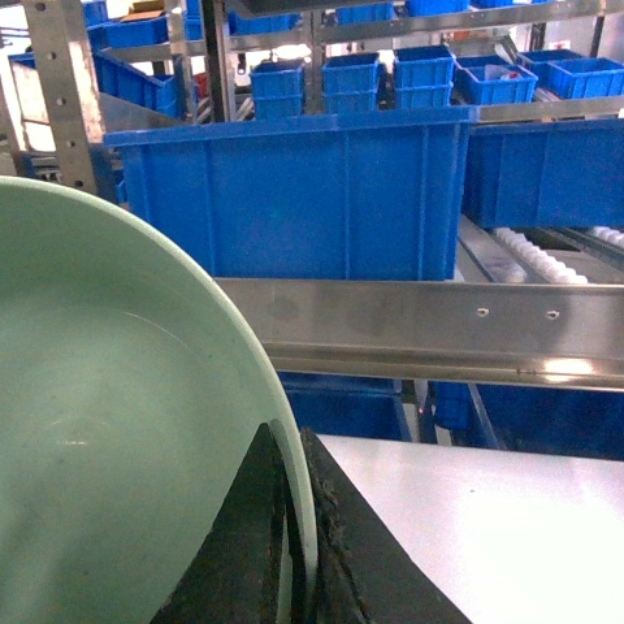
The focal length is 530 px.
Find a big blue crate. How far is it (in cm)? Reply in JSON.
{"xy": [563, 174], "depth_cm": 84.8}
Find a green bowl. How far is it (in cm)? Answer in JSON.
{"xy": [43, 395], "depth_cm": 12.7}
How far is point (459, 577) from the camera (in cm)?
43.0
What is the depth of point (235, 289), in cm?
54.0
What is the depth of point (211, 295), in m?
0.076
